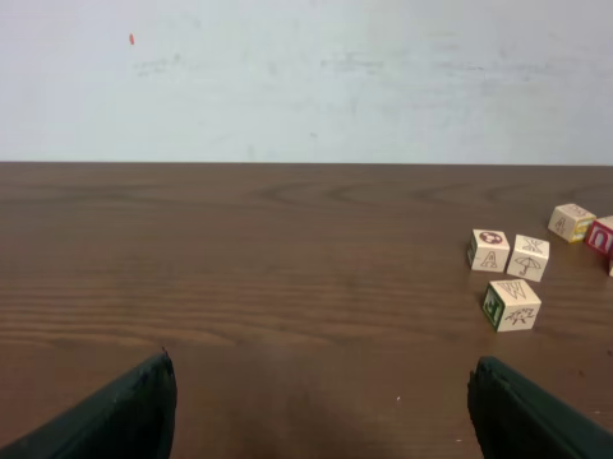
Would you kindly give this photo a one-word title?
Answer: Blocks
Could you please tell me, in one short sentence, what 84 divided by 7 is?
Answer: 84 divided by 7 is 12.
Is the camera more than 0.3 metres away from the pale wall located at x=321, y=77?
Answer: Yes
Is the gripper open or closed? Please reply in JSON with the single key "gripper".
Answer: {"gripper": "open"}
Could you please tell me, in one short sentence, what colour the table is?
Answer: The table is dark brown.
